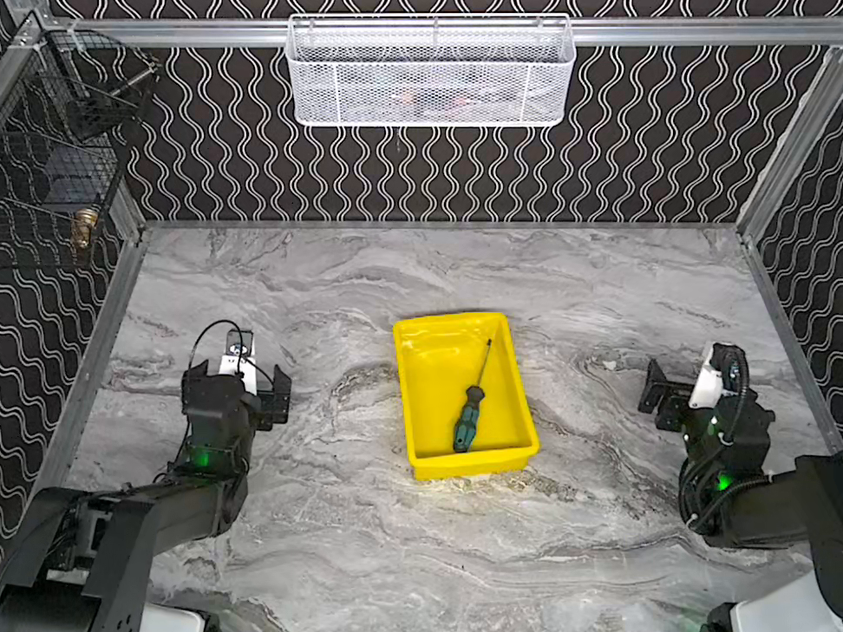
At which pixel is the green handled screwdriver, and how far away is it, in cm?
(466, 431), 92.7 cm
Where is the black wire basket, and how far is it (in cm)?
(45, 166), 93.0 cm
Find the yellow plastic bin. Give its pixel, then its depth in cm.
(440, 360), 104.1 cm
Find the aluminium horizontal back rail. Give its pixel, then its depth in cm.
(55, 32), 92.7 cm
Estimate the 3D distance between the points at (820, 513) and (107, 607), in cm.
53.2
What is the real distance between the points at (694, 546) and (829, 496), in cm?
40.8
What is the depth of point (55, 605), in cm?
44.4
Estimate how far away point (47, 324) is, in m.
0.986
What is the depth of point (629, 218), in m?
1.263
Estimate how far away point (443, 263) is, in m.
1.179
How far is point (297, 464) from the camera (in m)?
0.931
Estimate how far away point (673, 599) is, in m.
0.821
